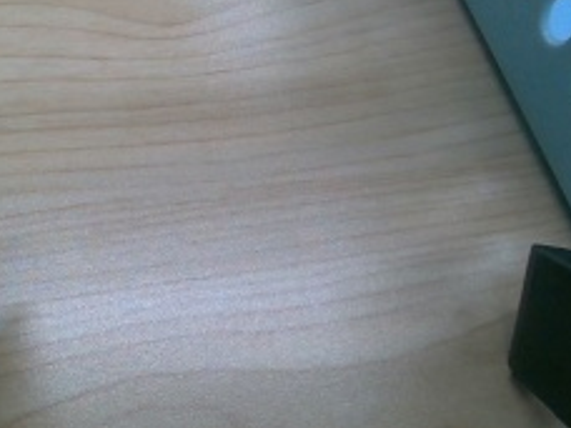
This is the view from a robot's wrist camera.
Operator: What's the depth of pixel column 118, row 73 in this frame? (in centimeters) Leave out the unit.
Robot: 12.8
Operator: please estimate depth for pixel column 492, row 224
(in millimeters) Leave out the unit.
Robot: 123
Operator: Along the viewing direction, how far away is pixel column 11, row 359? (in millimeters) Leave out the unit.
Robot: 93
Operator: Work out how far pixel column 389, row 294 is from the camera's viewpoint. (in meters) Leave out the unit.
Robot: 0.111
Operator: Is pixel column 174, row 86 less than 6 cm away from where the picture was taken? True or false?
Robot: false
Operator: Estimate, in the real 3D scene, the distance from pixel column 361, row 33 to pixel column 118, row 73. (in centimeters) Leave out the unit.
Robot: 6.3
